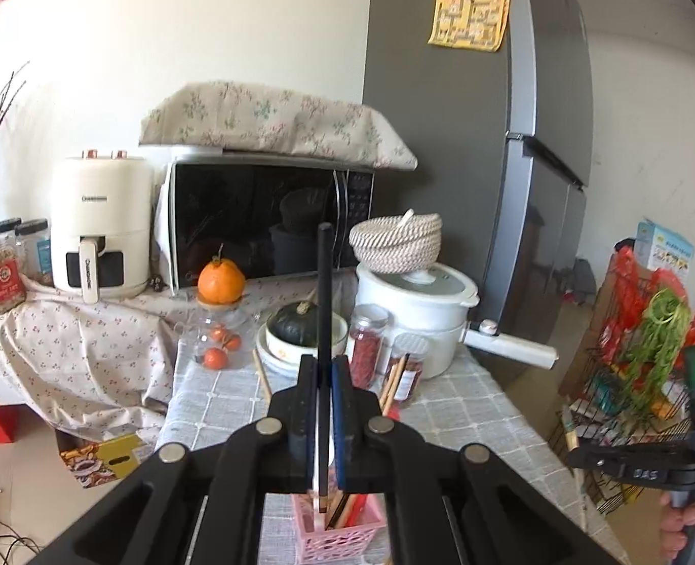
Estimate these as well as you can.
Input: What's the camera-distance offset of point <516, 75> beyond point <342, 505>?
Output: Point <516, 75> is 10.7 inches farther back.
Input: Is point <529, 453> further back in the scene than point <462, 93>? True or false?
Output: False.
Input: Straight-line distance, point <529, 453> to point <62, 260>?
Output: They're about 35.6 inches apart.
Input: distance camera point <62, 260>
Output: Maybe 16.2 inches.
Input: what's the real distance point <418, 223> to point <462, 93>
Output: Roughly 17.4 inches.
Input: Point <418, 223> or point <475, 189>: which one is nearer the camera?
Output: Point <418, 223> is nearer the lens.
